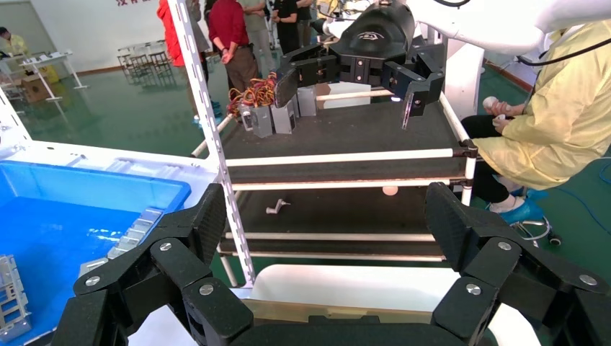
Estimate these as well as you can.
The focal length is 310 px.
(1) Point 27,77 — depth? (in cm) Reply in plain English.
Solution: Looks like 480.4 cm.
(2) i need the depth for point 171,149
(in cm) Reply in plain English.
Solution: Roughly 336.2 cm.
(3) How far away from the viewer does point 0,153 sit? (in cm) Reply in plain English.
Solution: 68.5 cm.
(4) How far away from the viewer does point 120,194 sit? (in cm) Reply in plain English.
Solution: Roughly 53.7 cm.
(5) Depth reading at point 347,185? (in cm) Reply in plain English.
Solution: 110.9 cm or so.
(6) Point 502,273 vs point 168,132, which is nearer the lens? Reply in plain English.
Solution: Point 502,273 is nearer.
